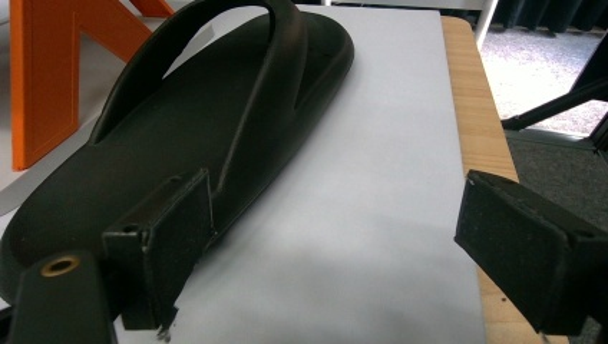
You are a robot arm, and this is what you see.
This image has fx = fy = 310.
Q: Could you estimate how far the point at (396, 161) is from the camera?
[1] 7.1 inches [2] 14.0 inches
A: 1
Q: Tell me the distance between the camera and the orange stand leg at (43, 79).
[1] 6.4 inches [2] 12.2 inches
A: 1
Q: Guess how far the point at (420, 195) is from the lens.
[1] 12.5 inches [2] 3.2 inches [3] 6.4 inches
A: 3
Q: Measure the straight-line distance from the orange stand leg at (43, 79) to the point at (425, 111).
[1] 15.8 inches [2] 9.0 inches [3] 5.1 inches
A: 2
Q: what is distance of the point at (425, 111) to the camera
[1] 4.1 inches [2] 17.7 inches [3] 8.5 inches
A: 3
